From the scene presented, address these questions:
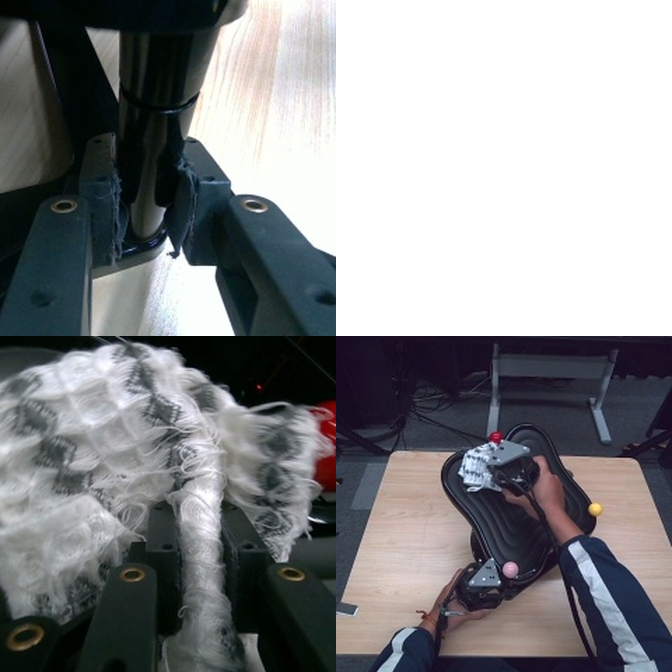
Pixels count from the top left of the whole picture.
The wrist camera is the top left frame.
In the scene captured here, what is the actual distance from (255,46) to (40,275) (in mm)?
204

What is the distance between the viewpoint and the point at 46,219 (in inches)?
2.61

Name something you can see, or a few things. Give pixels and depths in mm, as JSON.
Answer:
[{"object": "glossy black post", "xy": [154, 105], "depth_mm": 72}]

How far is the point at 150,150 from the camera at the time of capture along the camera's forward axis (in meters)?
0.081

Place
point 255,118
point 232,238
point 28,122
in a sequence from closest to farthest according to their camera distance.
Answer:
point 232,238
point 28,122
point 255,118

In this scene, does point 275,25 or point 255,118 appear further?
point 275,25

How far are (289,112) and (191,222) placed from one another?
0.390ft

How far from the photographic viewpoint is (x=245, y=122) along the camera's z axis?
0.554ft

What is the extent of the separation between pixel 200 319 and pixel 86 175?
0.068 m

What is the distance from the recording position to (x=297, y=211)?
0.465 ft

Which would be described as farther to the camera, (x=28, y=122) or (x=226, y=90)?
(x=226, y=90)

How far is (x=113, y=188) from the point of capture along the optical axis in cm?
8.3

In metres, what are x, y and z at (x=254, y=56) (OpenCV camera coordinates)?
(0.054, -0.071, 0.204)

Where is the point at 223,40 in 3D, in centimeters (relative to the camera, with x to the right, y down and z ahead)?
(3.6, -8.6, 21.0)

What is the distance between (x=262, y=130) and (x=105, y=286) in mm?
112

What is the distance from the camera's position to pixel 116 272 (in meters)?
0.105

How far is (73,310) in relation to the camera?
0.151ft

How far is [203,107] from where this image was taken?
0.560 ft
